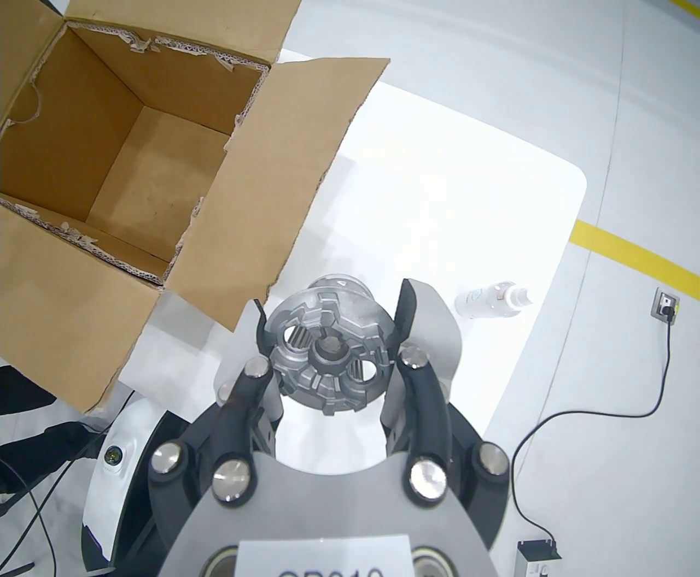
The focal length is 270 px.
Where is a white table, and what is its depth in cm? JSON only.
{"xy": [437, 192], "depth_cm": 38.4}
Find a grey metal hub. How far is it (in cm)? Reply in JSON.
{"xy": [328, 349], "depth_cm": 11.7}
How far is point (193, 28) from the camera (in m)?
0.249
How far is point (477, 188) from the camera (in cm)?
38.1
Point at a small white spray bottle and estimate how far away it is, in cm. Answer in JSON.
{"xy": [492, 300], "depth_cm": 28.4}
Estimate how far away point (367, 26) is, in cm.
110.2
